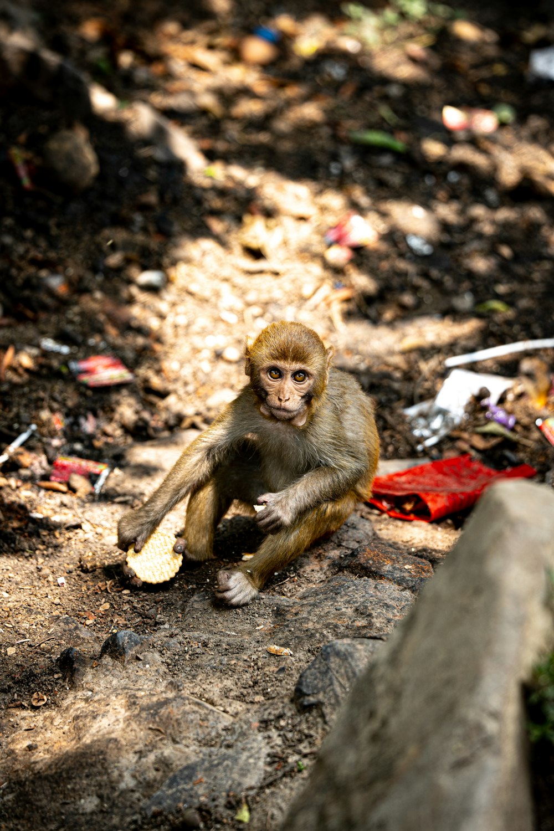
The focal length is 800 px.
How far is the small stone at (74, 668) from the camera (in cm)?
387.5
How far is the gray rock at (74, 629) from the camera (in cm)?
424.2
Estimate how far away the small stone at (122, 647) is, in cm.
395.9
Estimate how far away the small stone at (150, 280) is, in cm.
768.8
